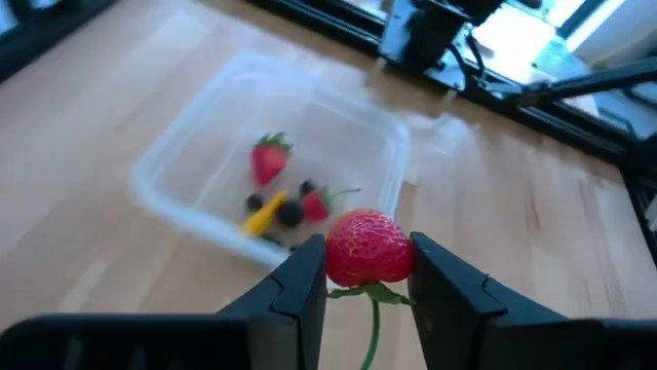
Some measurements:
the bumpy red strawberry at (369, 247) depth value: 3.6 inches.
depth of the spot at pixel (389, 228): 3.8 inches.
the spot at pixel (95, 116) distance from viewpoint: 11.1 inches.
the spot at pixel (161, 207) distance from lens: 7.7 inches.
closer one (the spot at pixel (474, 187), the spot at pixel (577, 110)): The spot at pixel (474, 187).
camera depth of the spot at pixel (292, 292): 2.6 inches.
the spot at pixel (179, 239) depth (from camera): 9.8 inches.
